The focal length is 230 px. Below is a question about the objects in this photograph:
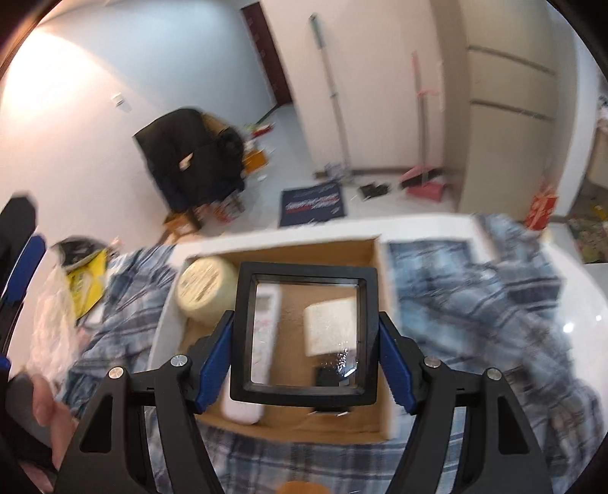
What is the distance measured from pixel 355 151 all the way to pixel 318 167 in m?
0.317

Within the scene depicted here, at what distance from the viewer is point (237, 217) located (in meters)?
1.669

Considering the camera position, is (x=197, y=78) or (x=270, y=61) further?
(x=270, y=61)

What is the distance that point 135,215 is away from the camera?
1476 millimetres

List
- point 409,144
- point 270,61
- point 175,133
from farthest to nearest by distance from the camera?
point 270,61, point 409,144, point 175,133

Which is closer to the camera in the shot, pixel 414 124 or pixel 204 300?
pixel 204 300

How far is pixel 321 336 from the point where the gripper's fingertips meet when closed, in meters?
0.075

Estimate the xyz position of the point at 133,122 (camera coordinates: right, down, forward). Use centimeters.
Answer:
(-137.1, -105.9, 129.3)

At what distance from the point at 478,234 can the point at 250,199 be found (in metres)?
1.713

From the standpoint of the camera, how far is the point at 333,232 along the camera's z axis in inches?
11.97

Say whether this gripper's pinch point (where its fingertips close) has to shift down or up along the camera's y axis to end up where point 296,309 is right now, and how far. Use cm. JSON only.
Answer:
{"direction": "down", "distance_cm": 2.1}

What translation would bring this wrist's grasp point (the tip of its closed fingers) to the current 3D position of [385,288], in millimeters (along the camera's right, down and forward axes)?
(67, -8, 55)

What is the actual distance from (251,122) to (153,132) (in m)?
2.303

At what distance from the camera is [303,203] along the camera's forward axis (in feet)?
5.065

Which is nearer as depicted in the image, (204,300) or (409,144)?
(204,300)

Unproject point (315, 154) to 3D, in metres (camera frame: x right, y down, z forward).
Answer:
(0.087, -0.709, 1.559)

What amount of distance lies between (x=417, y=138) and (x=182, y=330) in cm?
155.5

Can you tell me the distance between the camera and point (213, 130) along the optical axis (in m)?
1.133

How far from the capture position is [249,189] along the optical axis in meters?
1.881

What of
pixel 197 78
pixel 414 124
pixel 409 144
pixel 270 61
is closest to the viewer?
pixel 414 124

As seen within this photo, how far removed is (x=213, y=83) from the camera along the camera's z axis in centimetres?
209.6

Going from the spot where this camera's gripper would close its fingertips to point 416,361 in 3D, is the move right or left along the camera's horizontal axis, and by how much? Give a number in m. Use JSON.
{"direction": "right", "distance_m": 0.041}

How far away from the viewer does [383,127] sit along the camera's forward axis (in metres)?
1.246

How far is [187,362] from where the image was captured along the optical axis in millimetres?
70

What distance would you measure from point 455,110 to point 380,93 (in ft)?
1.502

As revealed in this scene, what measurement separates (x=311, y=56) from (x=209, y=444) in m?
1.570

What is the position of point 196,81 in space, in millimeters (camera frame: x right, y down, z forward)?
(-1166, -1889, 1846)
